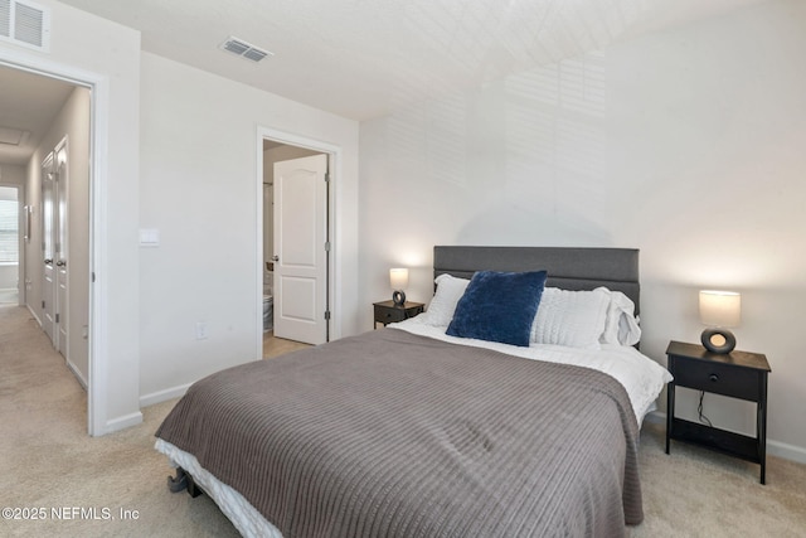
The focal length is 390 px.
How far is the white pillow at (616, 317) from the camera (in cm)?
238.9
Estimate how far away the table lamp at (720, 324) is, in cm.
212.3
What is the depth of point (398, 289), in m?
3.615
